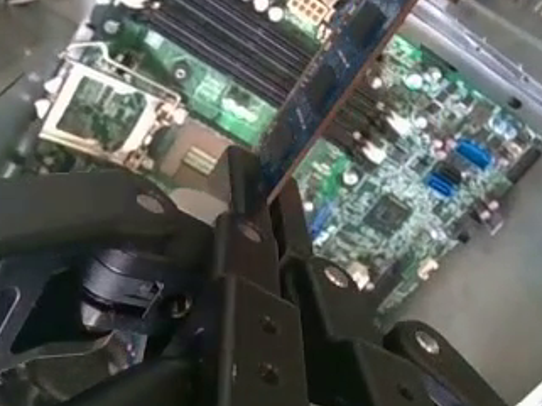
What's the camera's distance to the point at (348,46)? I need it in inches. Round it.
6

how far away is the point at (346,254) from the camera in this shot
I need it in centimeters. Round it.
41

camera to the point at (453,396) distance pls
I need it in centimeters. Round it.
10

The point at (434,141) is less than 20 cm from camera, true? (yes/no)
no

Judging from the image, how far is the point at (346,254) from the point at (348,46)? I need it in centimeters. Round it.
28

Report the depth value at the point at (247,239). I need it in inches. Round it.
5

